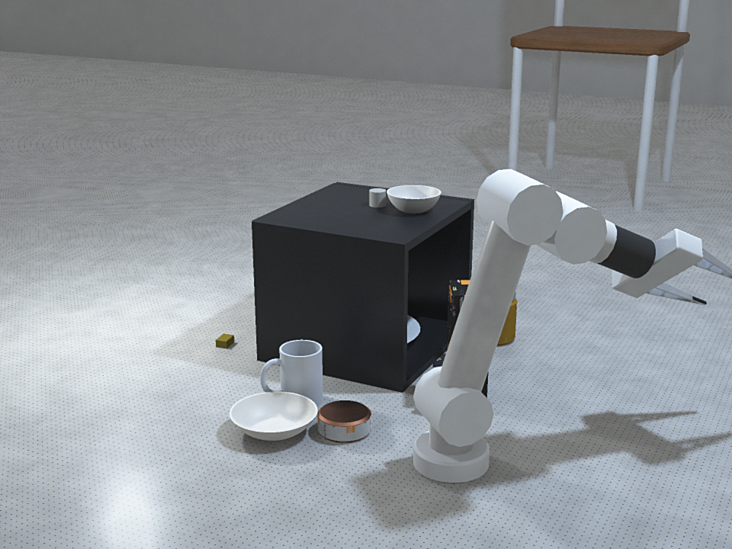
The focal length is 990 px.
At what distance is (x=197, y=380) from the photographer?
1744 mm

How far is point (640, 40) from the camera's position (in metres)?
2.743

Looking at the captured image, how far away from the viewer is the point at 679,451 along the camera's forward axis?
1.511m

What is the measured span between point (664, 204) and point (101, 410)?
71.98 inches

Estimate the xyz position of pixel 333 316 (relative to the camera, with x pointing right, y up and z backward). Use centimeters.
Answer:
(-5.6, -7.4, -171.7)

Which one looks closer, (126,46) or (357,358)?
(357,358)

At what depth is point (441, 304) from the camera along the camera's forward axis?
6.441 feet

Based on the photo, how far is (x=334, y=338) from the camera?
1730mm

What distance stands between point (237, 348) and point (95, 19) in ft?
15.013

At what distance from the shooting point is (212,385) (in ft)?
5.665

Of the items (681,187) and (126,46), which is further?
(126,46)

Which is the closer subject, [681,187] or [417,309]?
[417,309]

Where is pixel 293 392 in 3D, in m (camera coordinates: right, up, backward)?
(-0.119, -0.195, -1.628)

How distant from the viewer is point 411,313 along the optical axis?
2001mm

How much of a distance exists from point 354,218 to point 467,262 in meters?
0.276

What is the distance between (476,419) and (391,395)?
308 mm

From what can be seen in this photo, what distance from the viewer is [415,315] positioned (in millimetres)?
1997
